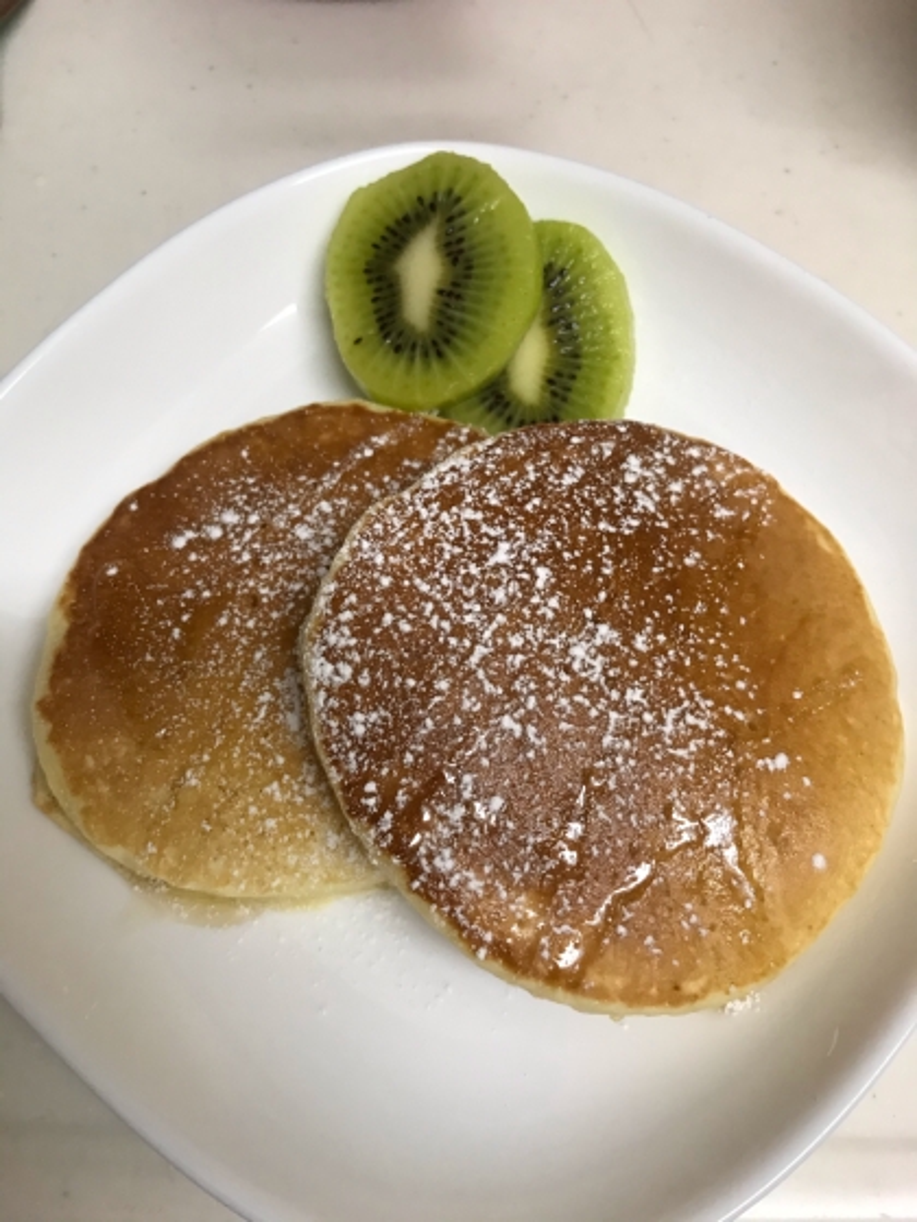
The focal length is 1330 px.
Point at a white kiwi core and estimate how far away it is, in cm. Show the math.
Location: (420, 278)
Edges: (418, 330), (433, 221)
Size in the image = √((433 - 418)² + (330 - 221)²) = 110 px
Physical size ≈ 2.2 cm
Depth = focal length · physical size / size in the image = 1330 · 2.2 / 110 = 26.6 cm
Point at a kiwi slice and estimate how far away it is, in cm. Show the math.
Location: (431, 280)
Edges: (400, 406), (463, 158)
Size in the image = √((463 - 400)² + (406 - 158)²) = 256 px
Physical size ≈ 5.1 cm
Depth = focal length · physical size / size in the image = 1330 · 5.1 / 256 = 26.5 cm
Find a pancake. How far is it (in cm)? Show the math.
Location: (608, 714)
Edges: (389, 500), (822, 924)
Size in the image = √((822 - 389)² + (924 - 500)²) = 606 px
Physical size ≈ 10.4 cm
Depth = focal length · physical size / size in the image = 1330 · 10.4 / 606 = 22.8 cm
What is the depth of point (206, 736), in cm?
23.7
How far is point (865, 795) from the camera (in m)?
0.229
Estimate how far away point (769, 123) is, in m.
0.327
